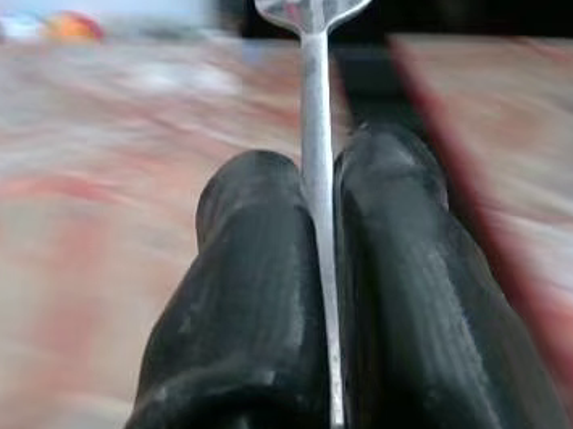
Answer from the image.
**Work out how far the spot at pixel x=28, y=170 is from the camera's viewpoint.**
That's 0.459 m.

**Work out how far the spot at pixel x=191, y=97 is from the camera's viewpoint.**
That's 0.626 m.

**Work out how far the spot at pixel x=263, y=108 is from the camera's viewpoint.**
That's 0.595 m.

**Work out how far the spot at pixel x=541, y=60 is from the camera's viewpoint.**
That's 0.862 m.

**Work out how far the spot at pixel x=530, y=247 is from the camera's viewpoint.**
That's 0.354 m.

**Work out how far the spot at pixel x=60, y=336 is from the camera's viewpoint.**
That's 0.289 m.

